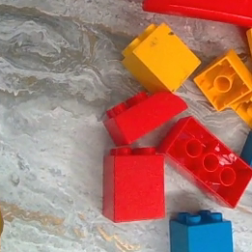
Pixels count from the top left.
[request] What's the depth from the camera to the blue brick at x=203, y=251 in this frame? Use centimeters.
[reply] 23.5 centimeters
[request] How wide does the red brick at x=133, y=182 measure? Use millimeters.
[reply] 38 millimeters
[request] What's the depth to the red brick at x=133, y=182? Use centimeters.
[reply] 22.8 centimeters
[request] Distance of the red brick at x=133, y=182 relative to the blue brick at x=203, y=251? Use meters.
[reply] 0.062 meters
